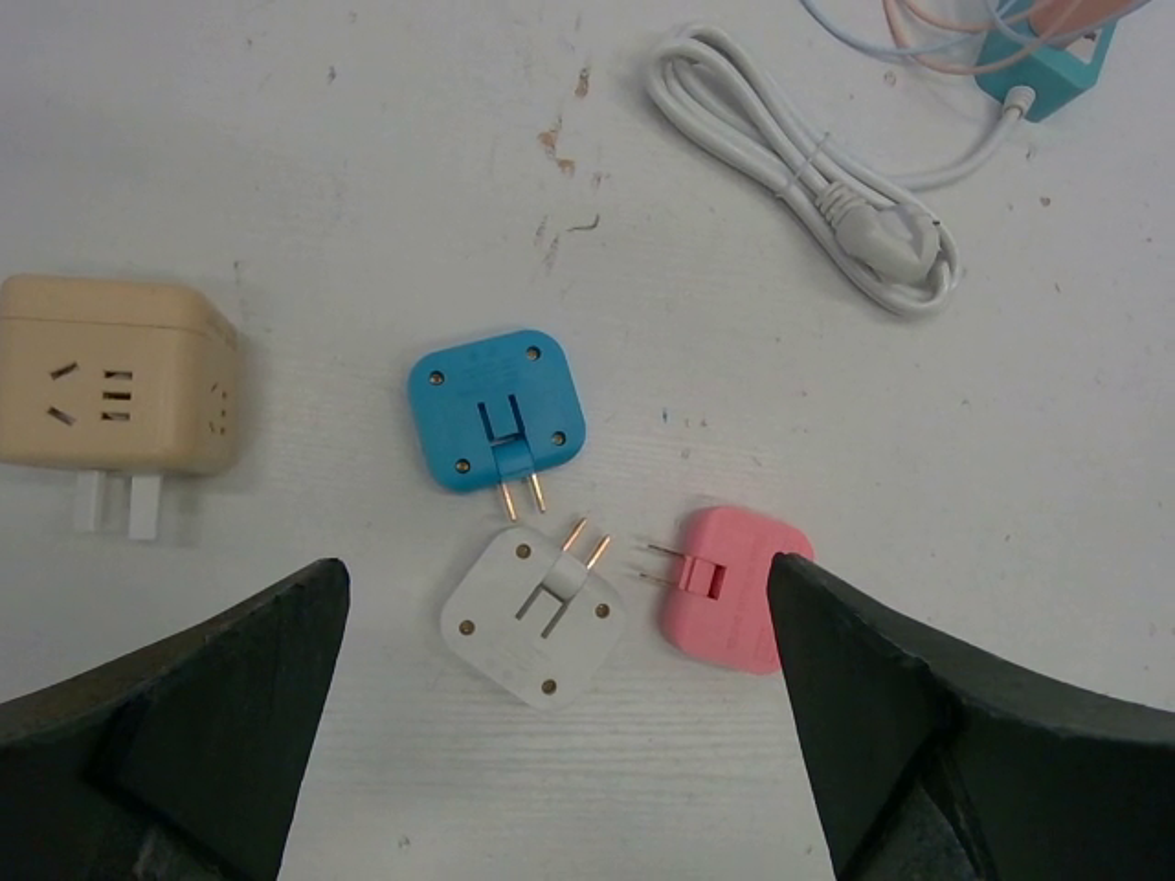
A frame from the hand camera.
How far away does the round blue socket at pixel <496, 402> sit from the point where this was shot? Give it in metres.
From the viewpoint of this photo, the round blue socket at pixel <496, 402> is 0.281 metres away.

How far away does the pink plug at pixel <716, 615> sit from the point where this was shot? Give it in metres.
From the viewpoint of this photo, the pink plug at pixel <716, 615> is 0.296 metres away.

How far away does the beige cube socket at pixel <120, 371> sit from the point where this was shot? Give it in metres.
From the viewpoint of this photo, the beige cube socket at pixel <120, 371> is 0.213 metres away.

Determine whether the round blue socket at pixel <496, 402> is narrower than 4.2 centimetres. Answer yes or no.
no

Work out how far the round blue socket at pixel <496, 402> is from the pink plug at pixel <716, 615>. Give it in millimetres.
The direct distance between the round blue socket at pixel <496, 402> and the pink plug at pixel <716, 615> works out to 126 millimetres.

